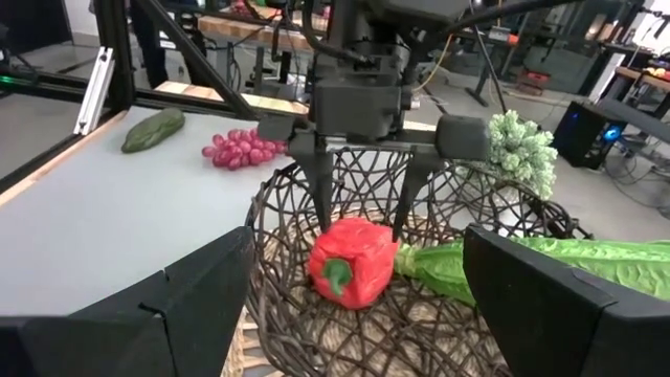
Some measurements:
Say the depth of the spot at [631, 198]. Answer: about 260.4 cm
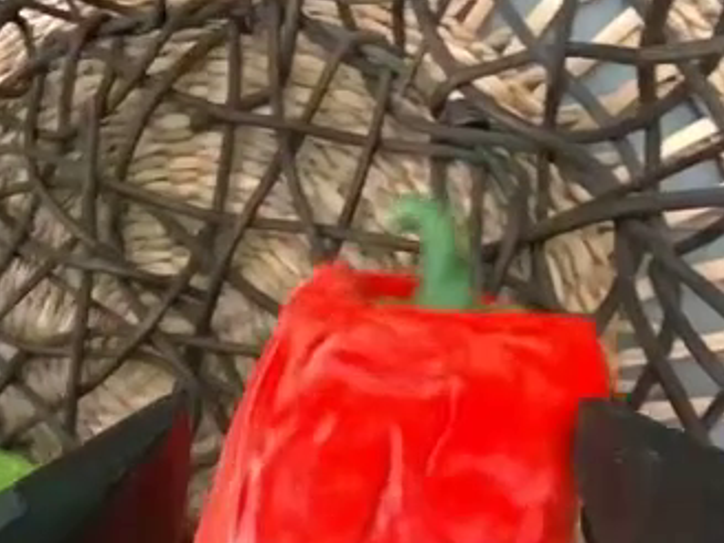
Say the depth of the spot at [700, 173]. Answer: about 18.3 cm
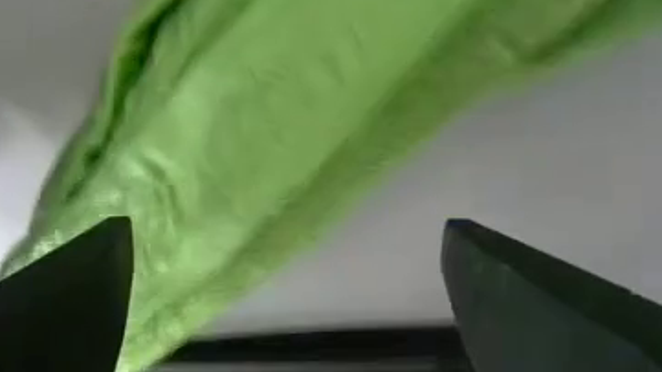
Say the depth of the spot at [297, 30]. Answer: about 12.7 cm
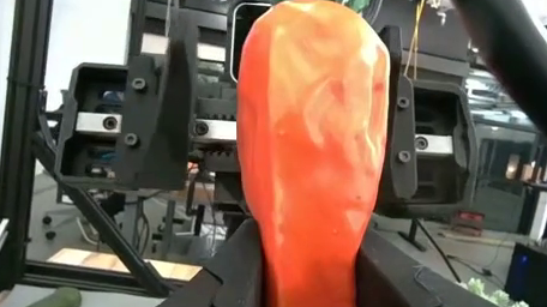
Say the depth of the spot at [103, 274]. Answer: about 61.5 cm
